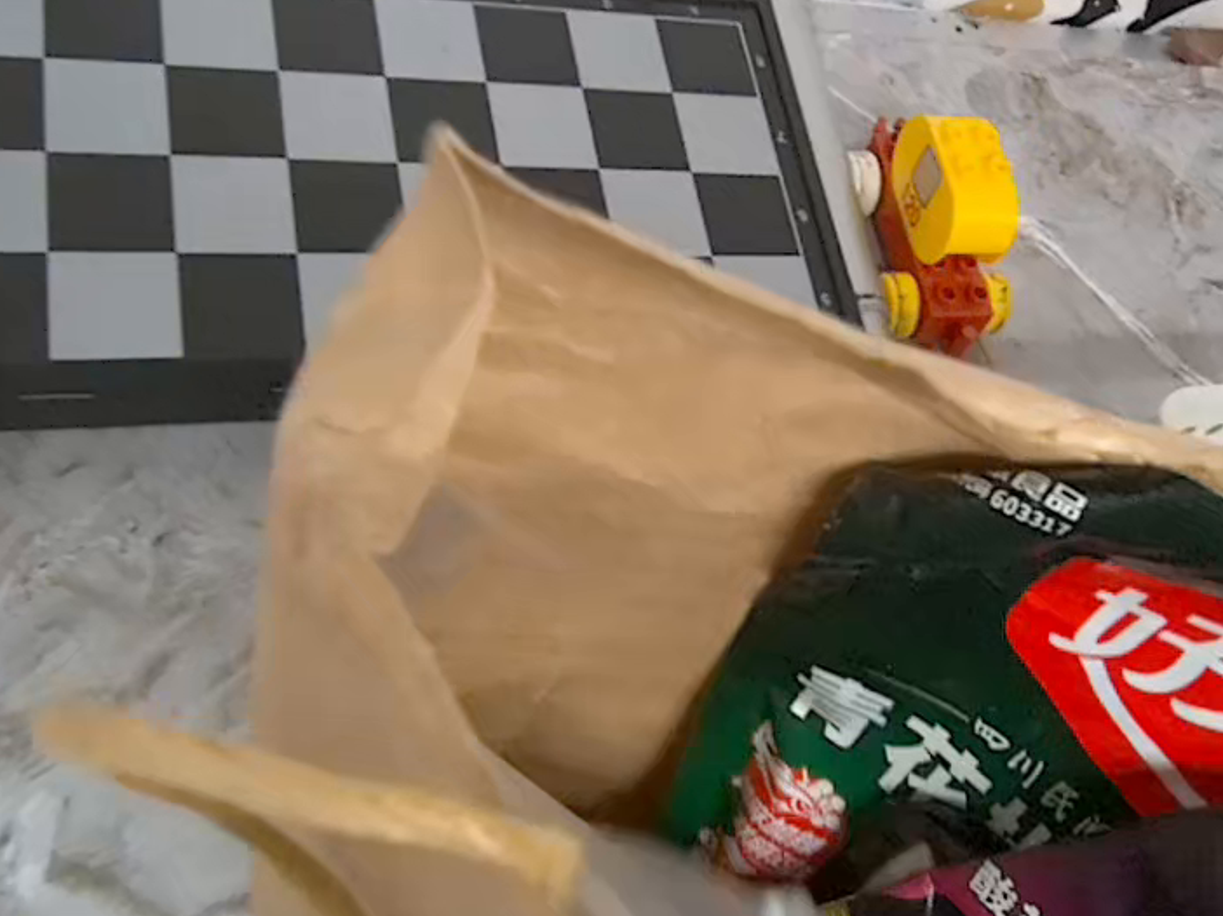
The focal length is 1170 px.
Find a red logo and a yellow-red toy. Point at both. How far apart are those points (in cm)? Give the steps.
Red logo: pixel (1209, 707), depth ≈ 19.2 cm
Yellow-red toy: pixel (931, 171), depth ≈ 49.7 cm
Offset in the image plane ≈ 18.5 cm
Depth offset = 49.7 - 19.2 = 30.5 cm
Total distance = √(offset in the image plane² + depth offset²) = √(18.5² + 30.5²) = 35.7 cm
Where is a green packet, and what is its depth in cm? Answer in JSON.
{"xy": [1035, 657], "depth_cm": 19.5}
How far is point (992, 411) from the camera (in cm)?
17.6
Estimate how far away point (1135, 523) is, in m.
0.182
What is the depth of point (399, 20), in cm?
46.3
